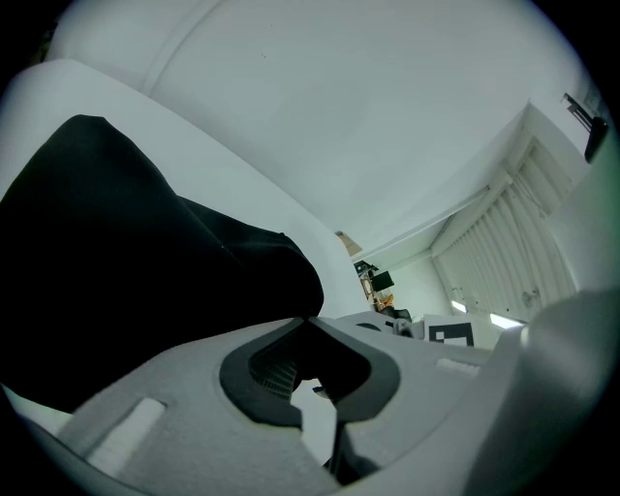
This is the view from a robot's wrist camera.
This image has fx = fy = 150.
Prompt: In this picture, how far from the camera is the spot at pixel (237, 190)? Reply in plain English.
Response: It's about 10.1 inches away.

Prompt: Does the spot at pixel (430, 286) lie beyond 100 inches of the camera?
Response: yes

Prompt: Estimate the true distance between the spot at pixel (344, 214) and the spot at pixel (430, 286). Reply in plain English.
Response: They're about 182.0 inches apart.

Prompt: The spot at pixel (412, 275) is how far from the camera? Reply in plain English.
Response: That's 152.4 inches.

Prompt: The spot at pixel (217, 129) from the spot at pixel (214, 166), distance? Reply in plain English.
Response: roughly 6.8 inches

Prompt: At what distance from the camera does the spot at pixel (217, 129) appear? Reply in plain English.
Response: About 11.1 inches.

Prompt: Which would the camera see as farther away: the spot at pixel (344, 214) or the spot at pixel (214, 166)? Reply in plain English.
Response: The spot at pixel (344, 214) is more distant.

